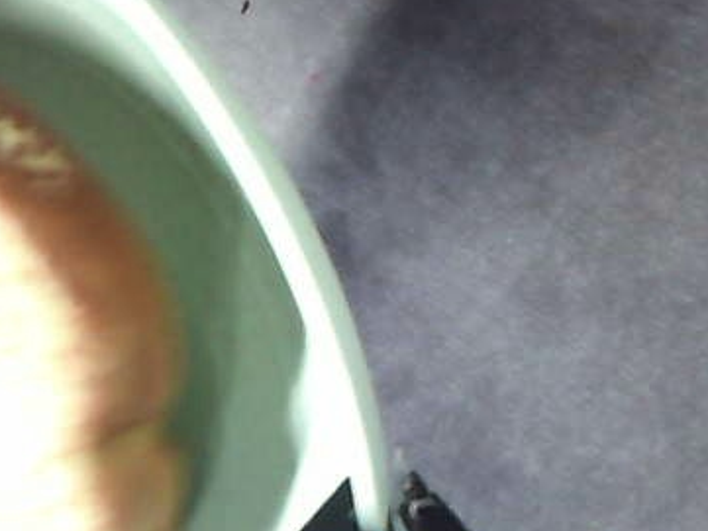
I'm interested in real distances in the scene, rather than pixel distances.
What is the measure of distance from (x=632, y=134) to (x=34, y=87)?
0.16 m

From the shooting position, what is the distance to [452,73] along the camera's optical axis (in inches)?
11.21

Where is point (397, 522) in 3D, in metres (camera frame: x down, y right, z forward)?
(0.033, 0.006, 0.111)

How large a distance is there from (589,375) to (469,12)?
4.72 inches

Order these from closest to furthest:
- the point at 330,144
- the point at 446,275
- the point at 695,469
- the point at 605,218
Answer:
the point at 695,469, the point at 605,218, the point at 446,275, the point at 330,144

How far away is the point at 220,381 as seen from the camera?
156 millimetres

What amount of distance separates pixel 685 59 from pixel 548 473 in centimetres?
12.3

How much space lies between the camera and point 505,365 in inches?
10.41

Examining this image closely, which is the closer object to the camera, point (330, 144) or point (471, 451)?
point (471, 451)

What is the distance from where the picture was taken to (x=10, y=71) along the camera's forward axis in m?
0.16

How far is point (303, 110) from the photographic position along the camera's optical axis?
313 mm

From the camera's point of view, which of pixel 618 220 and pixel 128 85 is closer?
pixel 128 85

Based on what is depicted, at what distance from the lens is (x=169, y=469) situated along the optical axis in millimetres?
157

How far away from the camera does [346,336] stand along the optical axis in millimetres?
106

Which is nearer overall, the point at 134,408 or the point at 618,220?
the point at 134,408

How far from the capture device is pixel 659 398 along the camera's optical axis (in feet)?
0.79

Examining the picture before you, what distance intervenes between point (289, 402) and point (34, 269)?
0.151 feet

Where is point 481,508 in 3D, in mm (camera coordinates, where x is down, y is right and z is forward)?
(74, 39, 263)

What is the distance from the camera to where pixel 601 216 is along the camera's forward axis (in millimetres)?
255

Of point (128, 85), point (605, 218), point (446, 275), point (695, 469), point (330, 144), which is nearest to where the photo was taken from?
point (128, 85)

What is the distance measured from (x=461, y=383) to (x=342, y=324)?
0.563 ft

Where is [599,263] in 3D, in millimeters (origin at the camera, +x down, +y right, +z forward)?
(-1, 71, 253)

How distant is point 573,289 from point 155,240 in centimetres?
14.2
